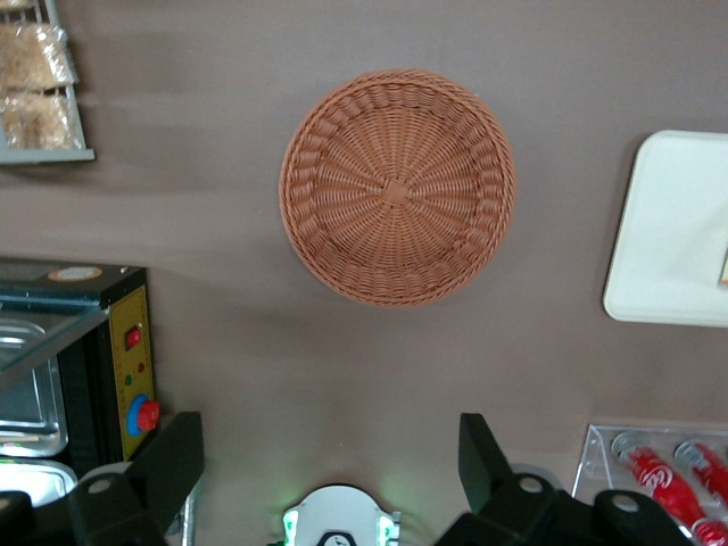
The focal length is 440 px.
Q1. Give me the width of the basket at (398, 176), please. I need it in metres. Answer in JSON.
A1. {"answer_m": 0.290}

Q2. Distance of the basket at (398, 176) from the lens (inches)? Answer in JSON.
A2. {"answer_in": 23.1}

